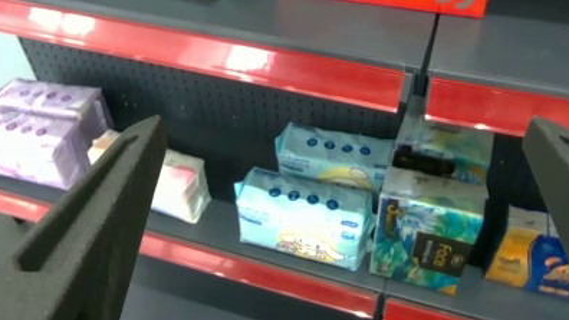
Which object has the greater depth, point (295,71) or point (260,185)? Point (260,185).
Looking at this photo, would you say point (434,165) is nearer to the camera than point (322,149)? Yes.
Find the depth of point (210,233). (in mm) 779 millimeters.
Of point (236,72) and point (355,128), which lies nearer to the camera? Point (236,72).
Estimate how far point (260,185) lies from point (295,71) in the physical scene. (in mm) 304 millimeters.
Any idea how far point (322,149) is from point (434,165) in mm? 190 millimeters.
